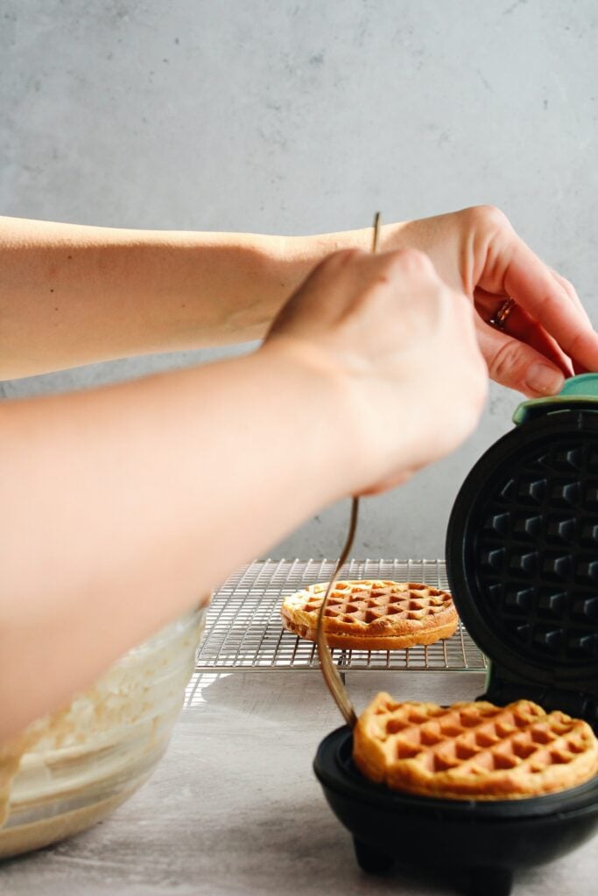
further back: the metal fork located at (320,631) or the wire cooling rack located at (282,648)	The wire cooling rack.
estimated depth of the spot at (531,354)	78 centimeters.
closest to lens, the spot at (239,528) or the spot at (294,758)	The spot at (239,528).
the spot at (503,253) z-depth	76 centimeters.
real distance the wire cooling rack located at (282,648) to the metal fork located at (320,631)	26 centimeters.
